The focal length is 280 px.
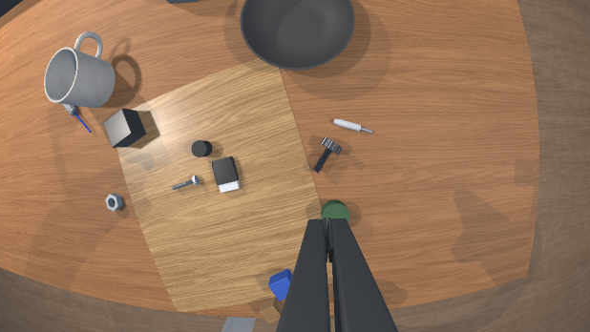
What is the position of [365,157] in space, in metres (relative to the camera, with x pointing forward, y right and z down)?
(0.383, 0.098, -0.011)

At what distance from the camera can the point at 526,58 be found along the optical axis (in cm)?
35.6

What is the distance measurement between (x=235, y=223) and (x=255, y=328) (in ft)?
3.995

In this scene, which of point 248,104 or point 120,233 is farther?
point 120,233

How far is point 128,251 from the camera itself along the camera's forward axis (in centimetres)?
41.1

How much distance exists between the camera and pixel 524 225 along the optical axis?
380mm

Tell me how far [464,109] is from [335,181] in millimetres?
232

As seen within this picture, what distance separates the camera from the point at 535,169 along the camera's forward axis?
1.220 ft

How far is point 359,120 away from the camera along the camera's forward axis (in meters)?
0.379

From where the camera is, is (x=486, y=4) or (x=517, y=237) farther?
(x=517, y=237)

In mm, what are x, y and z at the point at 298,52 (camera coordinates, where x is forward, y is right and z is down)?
(369, 5, -158)

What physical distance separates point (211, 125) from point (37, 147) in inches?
16.27

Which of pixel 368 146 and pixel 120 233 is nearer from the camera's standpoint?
pixel 368 146

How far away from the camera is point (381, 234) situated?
39.1 centimetres

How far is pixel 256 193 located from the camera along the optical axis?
392mm

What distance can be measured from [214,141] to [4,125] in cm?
58.8

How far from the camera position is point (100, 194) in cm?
40.5

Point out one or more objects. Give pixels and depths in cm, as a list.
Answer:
- cylinder (335, 210): 36.4 cm
- bolt (327, 150): 36.5 cm
- cap (201, 148): 36.5 cm
- block (281, 283): 37.0 cm
- plug (350, 125): 37.1 cm
- bowl (297, 27): 36.6 cm
